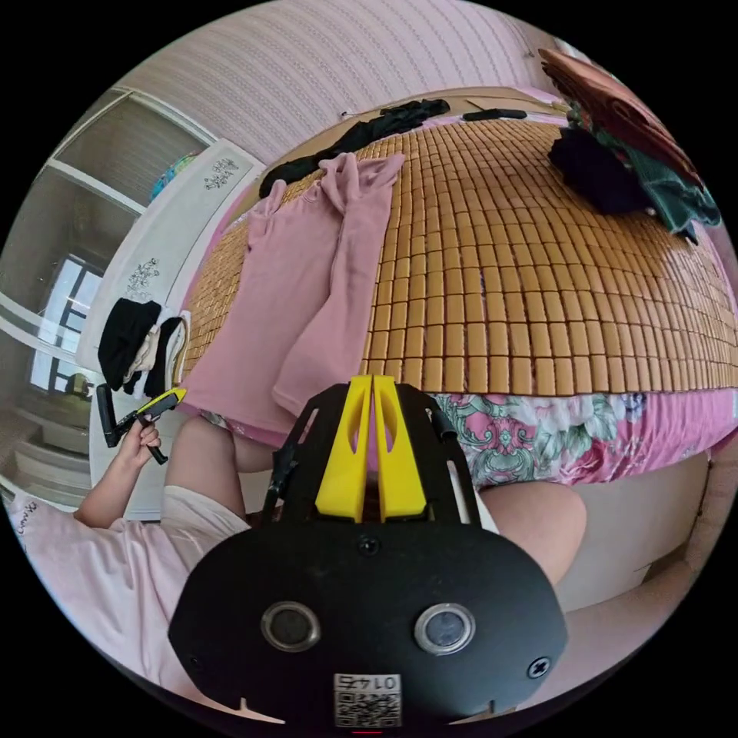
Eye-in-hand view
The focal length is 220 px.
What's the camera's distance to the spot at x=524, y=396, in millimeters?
Roughly 202 millimeters.

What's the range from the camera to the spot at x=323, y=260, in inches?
Somewhere near 15.4 inches.

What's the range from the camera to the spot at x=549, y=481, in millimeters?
Close to 180 millimeters.

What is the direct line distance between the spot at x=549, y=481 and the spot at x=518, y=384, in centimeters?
~12.3 centimeters

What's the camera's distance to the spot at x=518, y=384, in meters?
I'd estimate 0.205 meters.

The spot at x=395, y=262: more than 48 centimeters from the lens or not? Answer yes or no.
no

